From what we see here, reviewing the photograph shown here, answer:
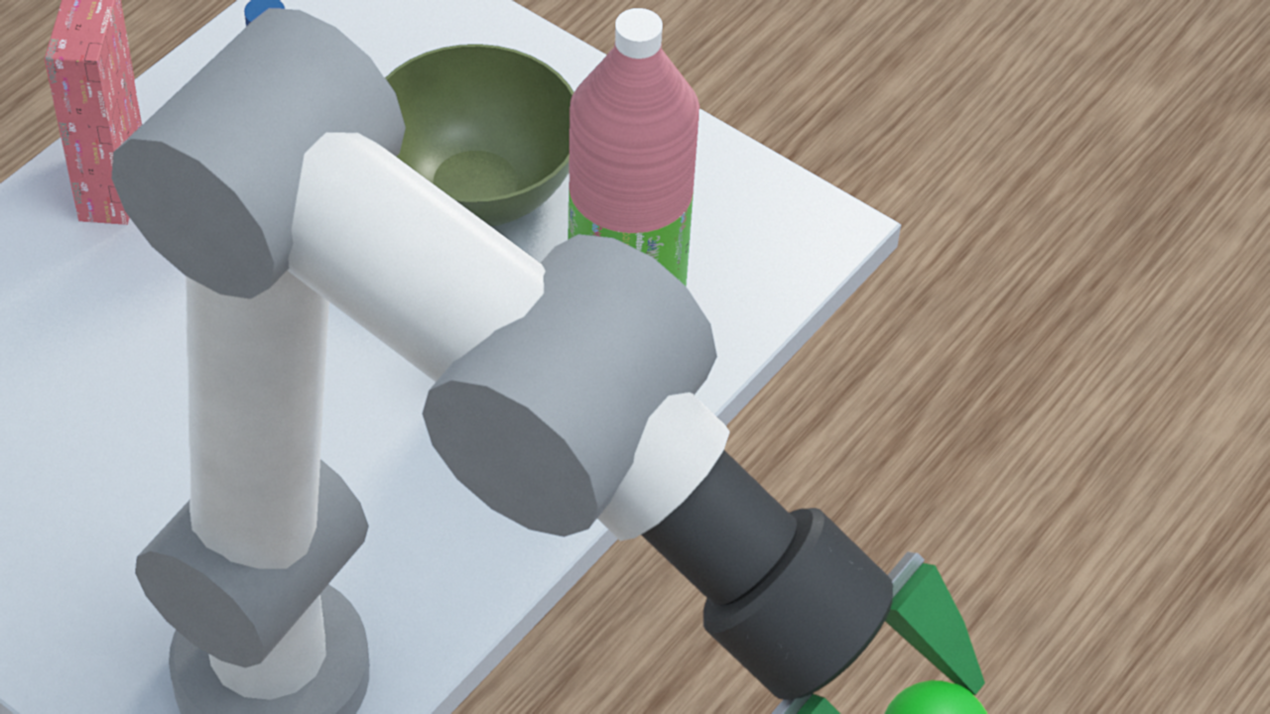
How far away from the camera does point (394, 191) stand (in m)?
1.210

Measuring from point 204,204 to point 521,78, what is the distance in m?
0.792

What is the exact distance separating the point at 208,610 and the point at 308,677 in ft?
0.434

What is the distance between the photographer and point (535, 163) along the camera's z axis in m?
1.975

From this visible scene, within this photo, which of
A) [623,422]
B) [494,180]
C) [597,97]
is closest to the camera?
[623,422]

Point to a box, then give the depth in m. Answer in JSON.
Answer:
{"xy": [92, 100], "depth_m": 1.828}

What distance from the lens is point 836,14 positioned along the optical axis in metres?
3.017

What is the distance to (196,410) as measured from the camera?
4.603 ft

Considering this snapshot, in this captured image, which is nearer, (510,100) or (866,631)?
(866,631)

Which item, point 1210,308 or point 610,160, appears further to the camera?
point 1210,308

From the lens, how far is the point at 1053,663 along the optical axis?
8.075 ft

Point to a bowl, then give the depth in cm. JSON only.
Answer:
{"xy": [485, 127], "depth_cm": 199.4}

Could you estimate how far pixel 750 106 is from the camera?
2.917 metres

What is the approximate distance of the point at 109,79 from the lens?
1.839 m

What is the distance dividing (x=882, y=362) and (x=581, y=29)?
59.3 centimetres

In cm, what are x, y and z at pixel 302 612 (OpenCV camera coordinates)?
(-20.6, 15.8, 156.1)

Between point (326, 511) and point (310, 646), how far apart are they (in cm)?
11.6

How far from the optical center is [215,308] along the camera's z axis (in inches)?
51.40

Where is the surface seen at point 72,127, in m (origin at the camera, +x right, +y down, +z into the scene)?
(-0.413, -0.169, 1.851)
